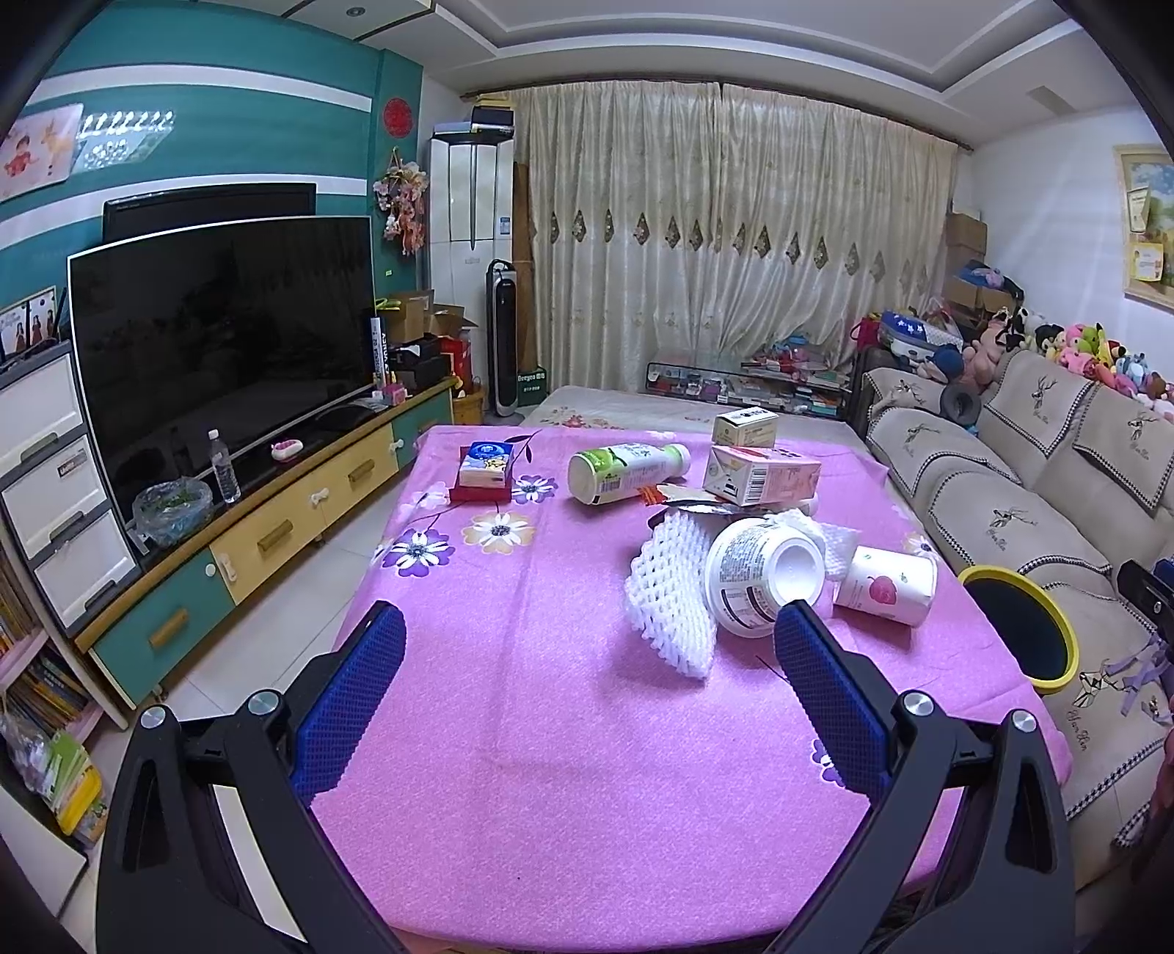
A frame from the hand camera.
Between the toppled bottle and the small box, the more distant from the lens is the toppled bottle.
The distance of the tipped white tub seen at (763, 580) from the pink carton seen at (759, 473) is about 105mm.
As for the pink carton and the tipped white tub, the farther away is the pink carton.
